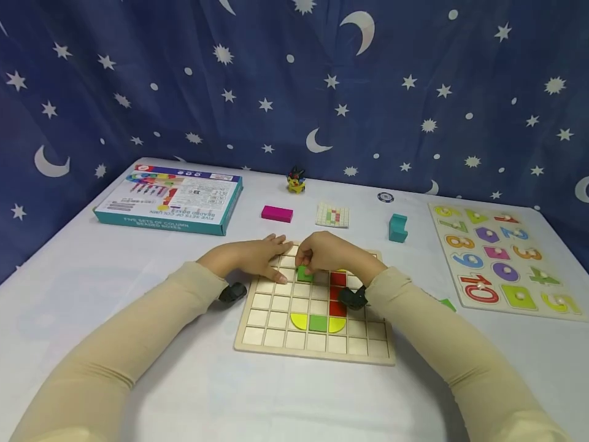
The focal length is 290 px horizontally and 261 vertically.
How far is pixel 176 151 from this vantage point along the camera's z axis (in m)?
0.694

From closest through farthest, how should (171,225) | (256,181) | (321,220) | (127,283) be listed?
(127,283), (171,225), (321,220), (256,181)

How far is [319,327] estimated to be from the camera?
0.424 meters

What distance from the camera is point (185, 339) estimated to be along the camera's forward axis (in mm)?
401

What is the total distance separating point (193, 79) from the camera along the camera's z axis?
1.822 ft

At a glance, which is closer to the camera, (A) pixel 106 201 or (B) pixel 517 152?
(A) pixel 106 201

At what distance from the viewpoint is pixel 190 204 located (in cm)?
56.6

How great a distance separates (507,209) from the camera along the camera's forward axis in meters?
0.686

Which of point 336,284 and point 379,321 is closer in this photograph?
point 379,321

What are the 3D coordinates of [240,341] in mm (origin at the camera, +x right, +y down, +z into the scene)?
(-72, 181, 405)

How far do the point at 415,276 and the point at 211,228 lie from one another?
0.381 meters

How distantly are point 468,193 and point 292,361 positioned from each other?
2.045 ft

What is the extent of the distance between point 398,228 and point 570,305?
0.328 meters

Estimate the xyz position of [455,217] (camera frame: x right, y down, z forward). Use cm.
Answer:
(36.7, -1.0, 64.7)

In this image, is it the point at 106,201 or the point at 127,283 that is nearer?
the point at 127,283

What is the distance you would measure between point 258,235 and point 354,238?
18.8 cm

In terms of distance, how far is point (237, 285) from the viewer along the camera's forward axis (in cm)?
45.0

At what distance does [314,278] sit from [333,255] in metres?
0.098

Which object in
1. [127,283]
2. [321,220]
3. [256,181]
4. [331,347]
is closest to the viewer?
[331,347]

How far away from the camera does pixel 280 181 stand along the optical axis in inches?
27.82

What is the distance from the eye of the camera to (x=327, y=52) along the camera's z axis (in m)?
0.494

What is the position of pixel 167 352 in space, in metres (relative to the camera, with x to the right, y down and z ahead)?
(-0.163, 0.188, 0.389)

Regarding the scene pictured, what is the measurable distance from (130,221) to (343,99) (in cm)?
46.4
